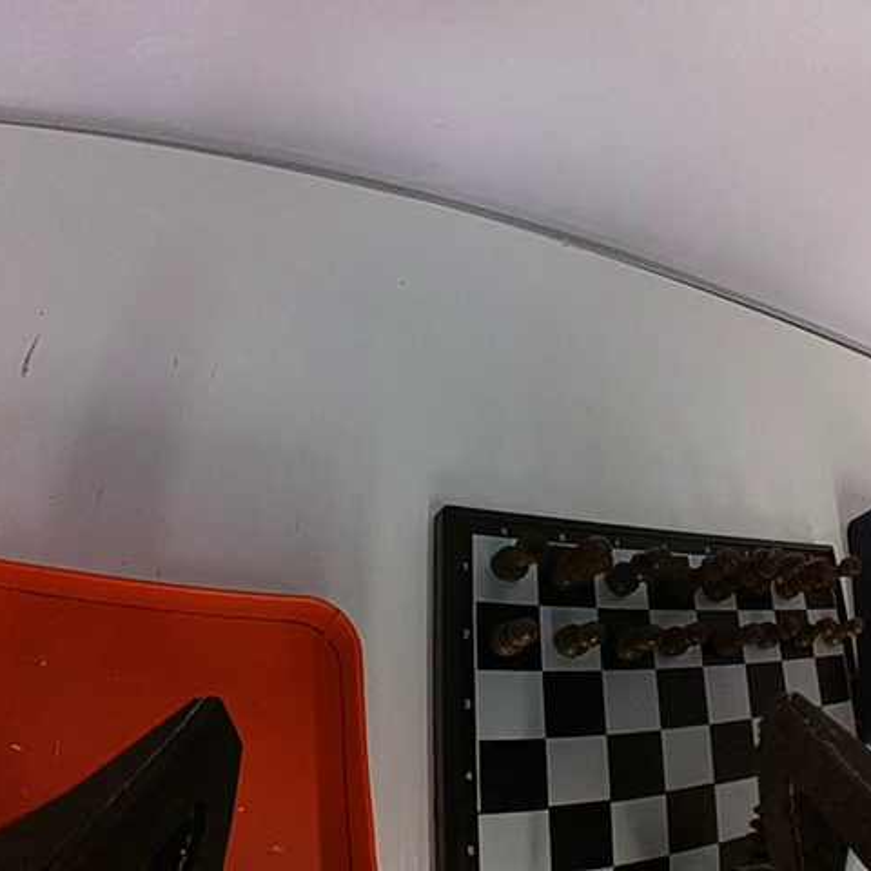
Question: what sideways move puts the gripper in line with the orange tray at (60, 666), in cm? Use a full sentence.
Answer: To line the gripper up with the orange tray at (60, 666), it needs to move 18.1cm to the left.

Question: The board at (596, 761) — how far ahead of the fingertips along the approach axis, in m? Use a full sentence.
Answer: Looking down the gripper's axis, the fingertips are behind the board at (596, 761) by 0.102m.

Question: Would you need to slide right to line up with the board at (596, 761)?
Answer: yes

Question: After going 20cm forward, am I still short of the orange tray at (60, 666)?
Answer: no

